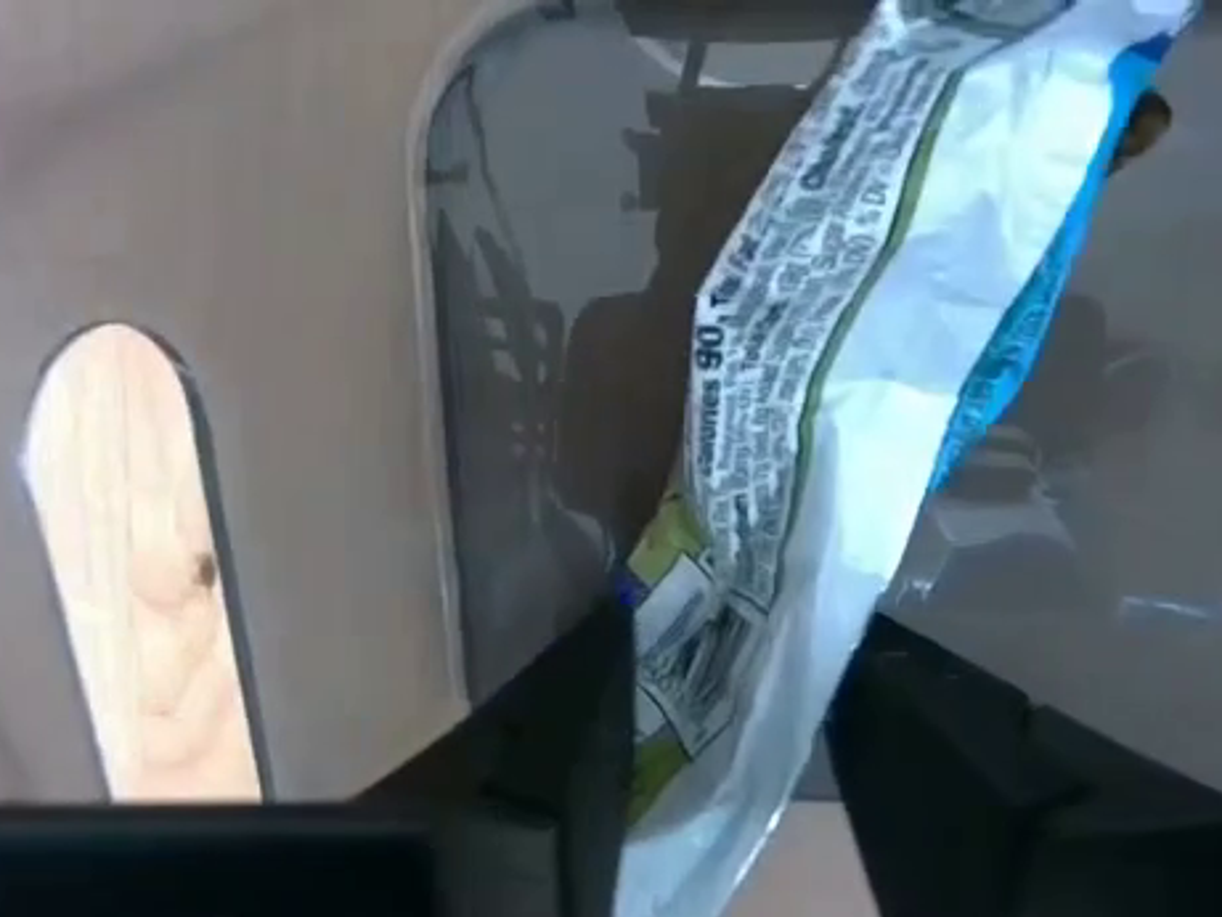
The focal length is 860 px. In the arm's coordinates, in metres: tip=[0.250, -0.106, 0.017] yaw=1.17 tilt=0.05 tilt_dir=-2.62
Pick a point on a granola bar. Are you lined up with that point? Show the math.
Granola bar: at (857, 316)
Where the gripper would land: (728, 627)
Offset right in the image ~ 0.011 m
Offset up in the image ~ 0.041 m
Image right, in the arm's axes = (cos(yaw), sin(yaw)) = (cos(1.17), sin(1.17)) = (0.390, 0.921)
Image up, in the arm's axes = (-sin(yaw), cos(yaw)) = (-0.921, 0.390)
Move = offset right * image right + offset up * image up = 0.011 * (0.390, 0.921) + 0.041 * (-0.921, 0.390) = (-0.033, 0.026) m
New position = tip + move = (0.250, -0.106) + (-0.033, 0.026) = (0.217, -0.080) m
Distance to move = sqrt((-0.033)**2 + 0.026**2) = 0.042 m
Lined up (within 0.02 m)? 0.042 >= 0.02, so no
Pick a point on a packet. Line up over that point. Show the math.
Packet: at (719, 624)
Where the gripper would land: (728, 627)
Offset right in the image ~ -0.002 m
Offset up in the image ~ 0.006 m
Image right, in the arm's axes = (cos(yaw), sin(yaw)) = (cos(1.17), sin(1.17)) = (0.390, 0.921)
Image up, in the arm's axes = (-sin(yaw), cos(yaw)) = (-0.921, 0.390)
Move = offset right * image right + offset up * image up = -0.002 * (0.390, 0.921) + 0.006 * (-0.921, 0.390) = (-0.006, 0.000) m
New position = tip + move = (0.250, -0.106) + (-0.006, 0.000) = (0.244, -0.106) m
Distance to move = sqrt((-0.006)**2 + 0.000**2) = 0.006 m
Already lined up (within 0.02 m)? 0.006 < 0.02, so yes
